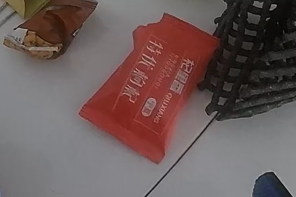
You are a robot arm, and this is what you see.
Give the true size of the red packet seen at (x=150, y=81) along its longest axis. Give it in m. 0.081
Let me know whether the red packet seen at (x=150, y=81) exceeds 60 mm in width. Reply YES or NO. NO
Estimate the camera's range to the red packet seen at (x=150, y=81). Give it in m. 0.169
